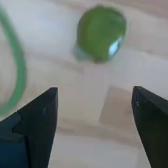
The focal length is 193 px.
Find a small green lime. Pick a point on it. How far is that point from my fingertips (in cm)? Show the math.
Where the fingertips would meet: pixel (95, 94), depth ~ 10.9 cm
Small green lime: pixel (101, 33), depth ~ 18.0 cm
Ahead = object depth - fingertip depth = 18.0 - 10.9 = 7.1 cm
Right of the fingertips ~ 1.3 cm
Down from the fingertips ~ -4.4 cm
Straight-line distance = sqrt(ahead**2 + right**2 + down**2) = sqrt(7.1**2 + 1.3**2 + (-4.4)**2) = 8.5 cm
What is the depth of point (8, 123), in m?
0.062
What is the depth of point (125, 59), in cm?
21.1
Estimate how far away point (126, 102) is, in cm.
20.9
